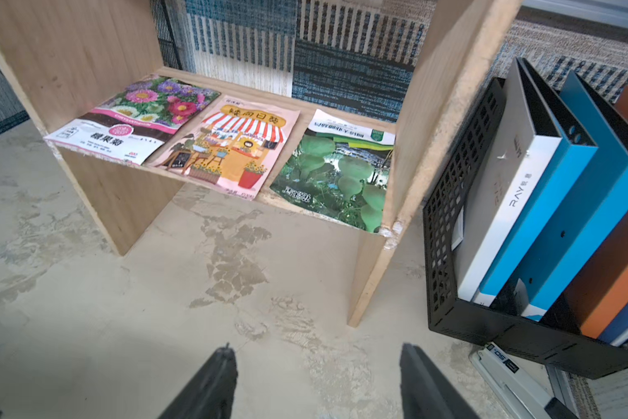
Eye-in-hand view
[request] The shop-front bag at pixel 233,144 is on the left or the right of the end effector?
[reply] Left.
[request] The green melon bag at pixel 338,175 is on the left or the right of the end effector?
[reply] Right.
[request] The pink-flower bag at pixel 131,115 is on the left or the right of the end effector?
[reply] Left.
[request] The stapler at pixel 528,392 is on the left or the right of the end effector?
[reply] Right.
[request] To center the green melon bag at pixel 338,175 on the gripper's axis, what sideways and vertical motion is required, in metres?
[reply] Right 0.020 metres / down 0.025 metres.
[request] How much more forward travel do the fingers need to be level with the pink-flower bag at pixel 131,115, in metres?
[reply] ~0.287 metres.
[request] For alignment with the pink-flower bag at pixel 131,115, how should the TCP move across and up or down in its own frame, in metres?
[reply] Left 0.232 metres / up 0.027 metres.
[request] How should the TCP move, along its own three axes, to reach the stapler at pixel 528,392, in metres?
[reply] Right 0.272 metres / down 0.277 metres / forward 0.162 metres.
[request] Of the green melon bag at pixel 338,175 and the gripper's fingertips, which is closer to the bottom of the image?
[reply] The gripper's fingertips.
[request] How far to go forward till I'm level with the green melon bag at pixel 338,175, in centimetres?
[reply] ~23.4 centimetres.
